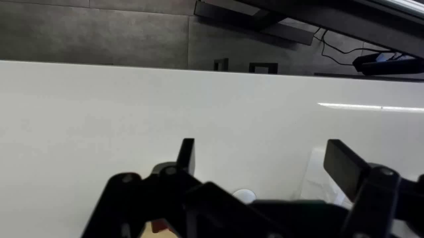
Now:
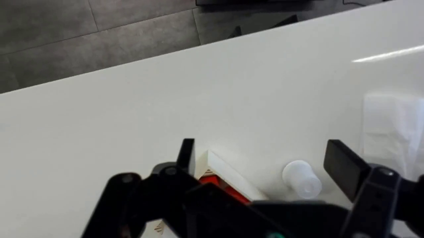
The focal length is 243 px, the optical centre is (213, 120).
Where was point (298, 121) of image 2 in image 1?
[255, 156]
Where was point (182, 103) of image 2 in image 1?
[159, 116]
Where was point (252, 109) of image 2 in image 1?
[220, 137]
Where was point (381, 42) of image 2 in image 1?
[335, 110]
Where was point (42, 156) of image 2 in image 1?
[9, 130]
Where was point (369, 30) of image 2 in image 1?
[328, 98]
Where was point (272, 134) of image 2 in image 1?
[231, 162]
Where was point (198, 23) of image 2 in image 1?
[191, 30]
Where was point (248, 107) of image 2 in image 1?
[217, 134]
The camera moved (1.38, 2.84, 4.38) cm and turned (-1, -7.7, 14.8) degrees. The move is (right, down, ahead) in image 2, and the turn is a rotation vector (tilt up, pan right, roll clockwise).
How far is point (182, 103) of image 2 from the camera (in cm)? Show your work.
Match in image 1: (159, 116)
Lens distortion: small
With the camera's turn undone = (159, 116) rotated by (1, 7.7, -14.8) degrees = (192, 121)
Parallax in y = 121 − 103 = 18 px
Pixels from centre = 121 − 120 = 1 px
Depth = (focal length × move down − pixels from centre × move ahead) ÷ parallax = (243 × 2.84 − 1 × 4.38) ÷ 18 = (690.12 − 4.38) ÷ 18 = 685.74 ÷ 18 = 38.1 cm
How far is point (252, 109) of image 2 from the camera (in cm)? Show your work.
Match in image 1: (220, 137)
Lens distortion: small
With the camera's turn undone = (220, 137) rotated by (1, 7.7, -14.8) degrees = (256, 126)
Parallax in y = 126 − 109 = 17 px
Pixels from centre = 126 − 120 = 6 px
Depth = (focal length × move down − pixels from centre × move ahead) ÷ parallax = (243 × 2.84 − 6 × 4.38) ÷ 17 = (690.12 − 26.28) ÷ 17 = 663.84 ÷ 17 = 39.0 cm
